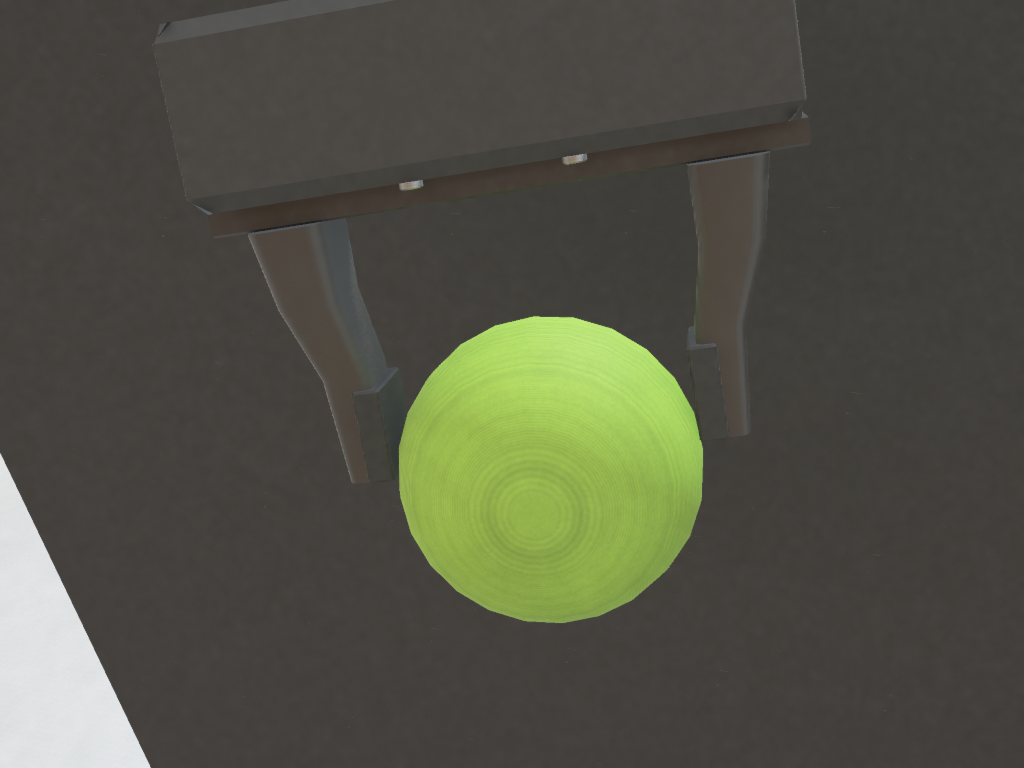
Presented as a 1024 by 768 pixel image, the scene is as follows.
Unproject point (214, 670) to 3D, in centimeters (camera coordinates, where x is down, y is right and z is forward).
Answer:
(13.6, -14.1, 67.4)

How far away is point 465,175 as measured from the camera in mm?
297

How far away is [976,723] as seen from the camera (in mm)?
487

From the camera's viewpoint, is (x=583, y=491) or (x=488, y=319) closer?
(x=583, y=491)

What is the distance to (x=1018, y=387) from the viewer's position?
41.1cm

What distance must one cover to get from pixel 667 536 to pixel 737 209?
0.224ft

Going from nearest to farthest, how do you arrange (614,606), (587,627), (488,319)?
1. (614,606)
2. (488,319)
3. (587,627)

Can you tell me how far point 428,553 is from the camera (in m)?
0.303

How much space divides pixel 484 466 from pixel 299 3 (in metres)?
0.099

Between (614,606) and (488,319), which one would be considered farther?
(488,319)

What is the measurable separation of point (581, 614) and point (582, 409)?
0.152 feet

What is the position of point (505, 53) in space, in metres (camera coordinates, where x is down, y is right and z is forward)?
(-0.064, -0.001, 0.278)

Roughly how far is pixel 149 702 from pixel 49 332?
221mm

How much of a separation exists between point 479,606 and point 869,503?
176 mm

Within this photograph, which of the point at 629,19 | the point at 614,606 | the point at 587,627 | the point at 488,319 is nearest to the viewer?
the point at 629,19

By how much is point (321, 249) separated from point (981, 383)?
213 millimetres

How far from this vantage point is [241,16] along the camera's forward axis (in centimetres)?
28.5

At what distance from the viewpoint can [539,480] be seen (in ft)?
0.926

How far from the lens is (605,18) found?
27.4 centimetres

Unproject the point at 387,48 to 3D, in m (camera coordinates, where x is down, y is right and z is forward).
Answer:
(-0.066, -0.025, 0.281)

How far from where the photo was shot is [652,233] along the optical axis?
43.7 cm

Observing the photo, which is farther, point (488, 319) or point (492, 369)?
point (488, 319)

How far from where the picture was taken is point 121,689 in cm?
72.1
